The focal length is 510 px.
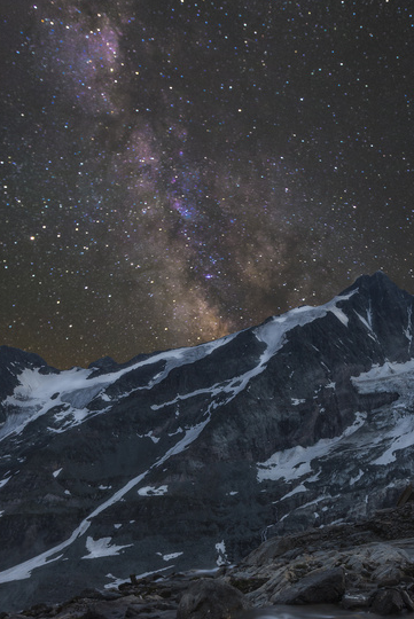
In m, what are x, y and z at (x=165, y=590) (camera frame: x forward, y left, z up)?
(24.11, 2.27, -15.41)

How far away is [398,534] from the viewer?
26195 millimetres

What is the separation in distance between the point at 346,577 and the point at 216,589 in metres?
5.17

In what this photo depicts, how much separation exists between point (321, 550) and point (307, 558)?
4.60 metres

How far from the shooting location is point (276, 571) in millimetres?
21916

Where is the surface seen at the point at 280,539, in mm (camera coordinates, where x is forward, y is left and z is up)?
(32181, -5102, -16788)

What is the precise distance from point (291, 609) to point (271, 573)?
351 inches

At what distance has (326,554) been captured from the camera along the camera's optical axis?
22.5 meters

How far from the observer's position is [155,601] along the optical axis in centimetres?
2078

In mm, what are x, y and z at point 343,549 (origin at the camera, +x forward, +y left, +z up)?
(23797, -7176, -13130)

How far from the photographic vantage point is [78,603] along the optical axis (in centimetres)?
2257

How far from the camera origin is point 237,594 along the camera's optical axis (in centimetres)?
1546

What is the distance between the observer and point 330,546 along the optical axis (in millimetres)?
26051

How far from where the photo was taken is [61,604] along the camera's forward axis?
24.1 meters

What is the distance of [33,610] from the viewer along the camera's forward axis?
2335 centimetres
